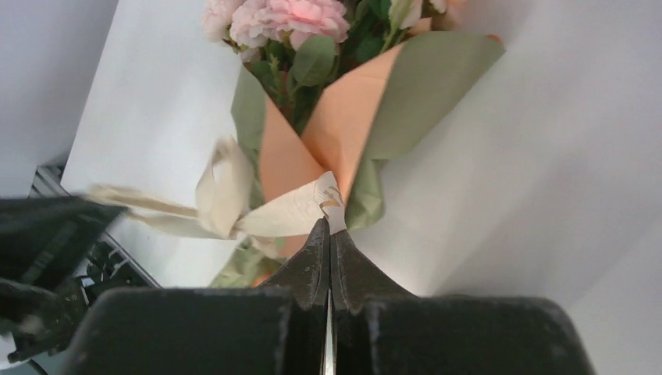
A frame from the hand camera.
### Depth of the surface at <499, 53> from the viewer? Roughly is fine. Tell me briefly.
About 303 millimetres from the camera.

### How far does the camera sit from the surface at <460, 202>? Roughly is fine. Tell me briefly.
336 millimetres from the camera.

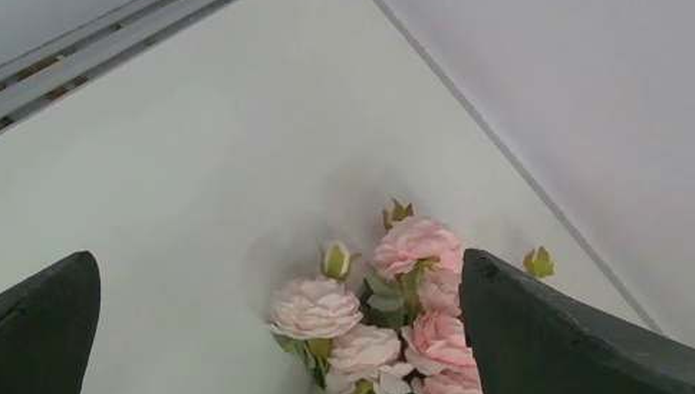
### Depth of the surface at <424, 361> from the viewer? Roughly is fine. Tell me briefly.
About 479 millimetres from the camera.

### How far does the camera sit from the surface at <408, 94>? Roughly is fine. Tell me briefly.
690 millimetres from the camera.

